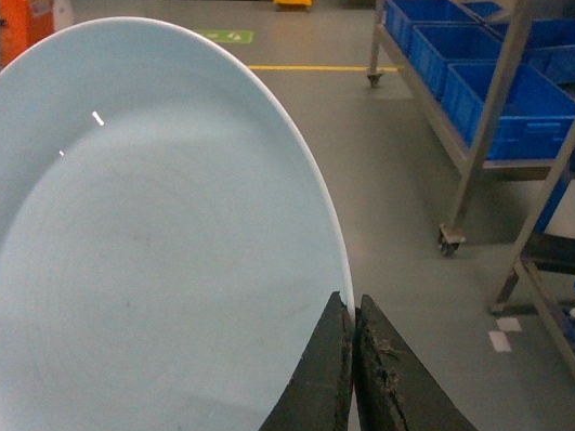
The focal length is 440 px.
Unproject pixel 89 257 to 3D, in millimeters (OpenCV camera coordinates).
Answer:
(-68, 14, 153)

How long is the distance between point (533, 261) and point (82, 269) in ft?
4.230

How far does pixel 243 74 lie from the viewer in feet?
0.367

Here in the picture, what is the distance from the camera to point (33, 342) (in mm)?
160

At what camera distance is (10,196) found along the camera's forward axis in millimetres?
169

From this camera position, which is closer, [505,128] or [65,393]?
[65,393]

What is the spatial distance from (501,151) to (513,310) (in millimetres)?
521

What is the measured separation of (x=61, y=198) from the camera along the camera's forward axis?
0.162 m

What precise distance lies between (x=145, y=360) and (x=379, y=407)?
0.089 meters

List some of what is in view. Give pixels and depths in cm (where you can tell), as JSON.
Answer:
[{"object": "blue tray", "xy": [456, 55]}, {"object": "steel shelf", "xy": [499, 88], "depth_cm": 114.7}]

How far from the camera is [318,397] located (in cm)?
6.8

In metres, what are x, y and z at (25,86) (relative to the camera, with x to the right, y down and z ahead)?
(-0.090, -0.045, 0.153)

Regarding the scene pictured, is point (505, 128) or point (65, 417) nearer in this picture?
point (65, 417)

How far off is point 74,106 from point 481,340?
1398mm

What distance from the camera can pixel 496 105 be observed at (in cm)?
118.1

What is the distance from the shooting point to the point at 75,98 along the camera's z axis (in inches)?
6.05

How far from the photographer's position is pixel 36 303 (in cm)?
16.2

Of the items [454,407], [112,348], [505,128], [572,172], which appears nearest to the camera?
[454,407]
